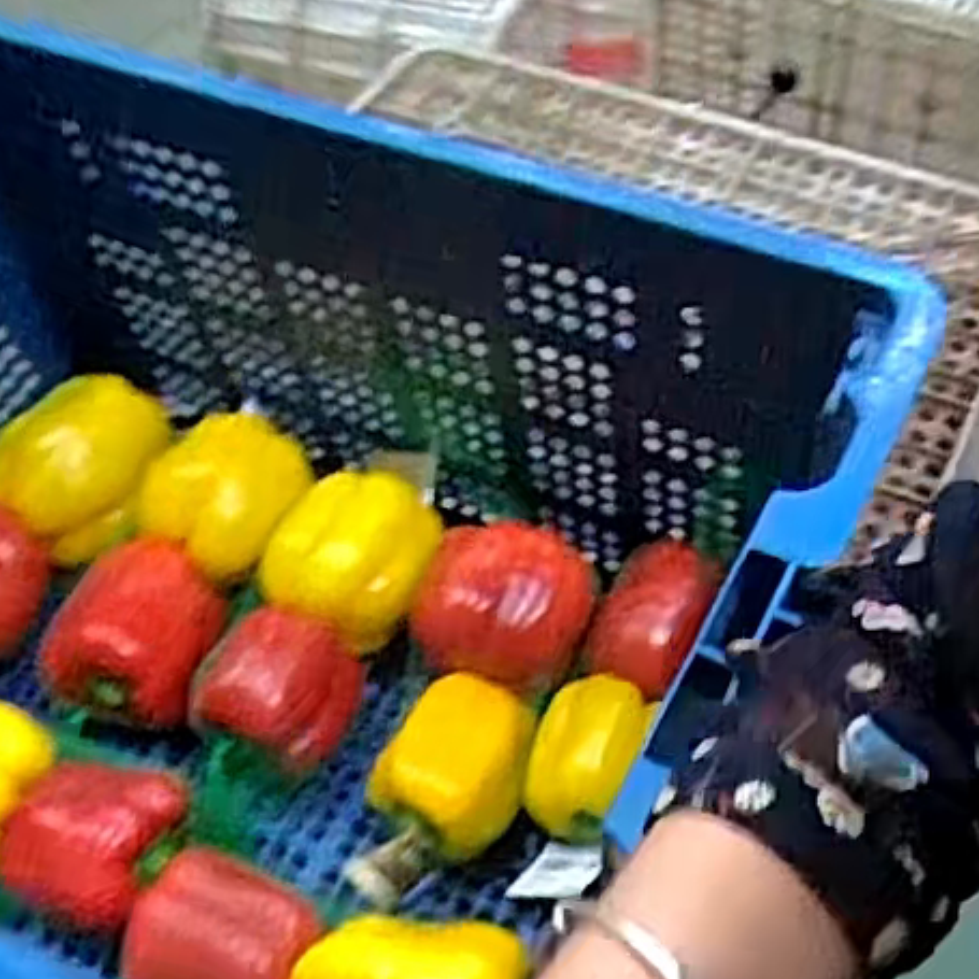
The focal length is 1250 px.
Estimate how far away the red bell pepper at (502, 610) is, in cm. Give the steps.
Opposite edges: (421, 583), (587, 630)
Real size ~ 9.9 cm
Apparent size = sqrt((587 - 421)**2 + (630 - 583)**2) = 173 px
Distance from the camera = focal length * real size / apparent size = 1250 * 9.9 / 173 = 71.5 cm
